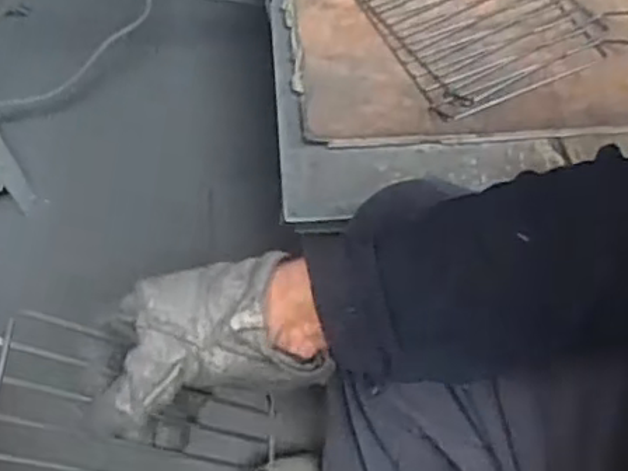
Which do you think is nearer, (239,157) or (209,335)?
(209,335)

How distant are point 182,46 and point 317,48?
23.96 inches

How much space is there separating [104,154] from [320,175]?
0.868 metres

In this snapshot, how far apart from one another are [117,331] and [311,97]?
33.0cm

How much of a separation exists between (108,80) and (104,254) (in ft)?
0.957

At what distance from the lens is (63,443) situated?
27.27 inches

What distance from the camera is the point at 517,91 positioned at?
746 millimetres

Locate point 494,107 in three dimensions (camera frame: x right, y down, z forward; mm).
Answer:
(167, -119, 736)

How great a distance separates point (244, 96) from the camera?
4.711ft

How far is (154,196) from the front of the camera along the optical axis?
1570mm

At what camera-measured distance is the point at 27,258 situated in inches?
49.01

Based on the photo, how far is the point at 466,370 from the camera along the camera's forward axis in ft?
1.676

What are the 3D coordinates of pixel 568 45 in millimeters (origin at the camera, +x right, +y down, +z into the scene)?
(252, -188, 779)

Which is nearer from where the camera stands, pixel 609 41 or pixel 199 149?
pixel 609 41

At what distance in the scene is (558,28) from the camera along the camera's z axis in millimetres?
793

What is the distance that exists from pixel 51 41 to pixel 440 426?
43.63 inches

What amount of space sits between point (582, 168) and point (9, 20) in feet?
3.898

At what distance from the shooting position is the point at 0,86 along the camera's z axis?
151.2 centimetres

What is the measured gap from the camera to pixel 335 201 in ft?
2.298

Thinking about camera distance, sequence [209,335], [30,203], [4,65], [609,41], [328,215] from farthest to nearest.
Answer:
[4,65] → [30,203] → [609,41] → [328,215] → [209,335]

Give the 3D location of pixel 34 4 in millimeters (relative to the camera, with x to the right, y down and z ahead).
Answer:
(-459, -382, 1389)

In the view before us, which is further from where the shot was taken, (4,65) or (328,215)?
(4,65)

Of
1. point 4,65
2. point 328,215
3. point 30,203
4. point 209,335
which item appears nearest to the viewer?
point 209,335
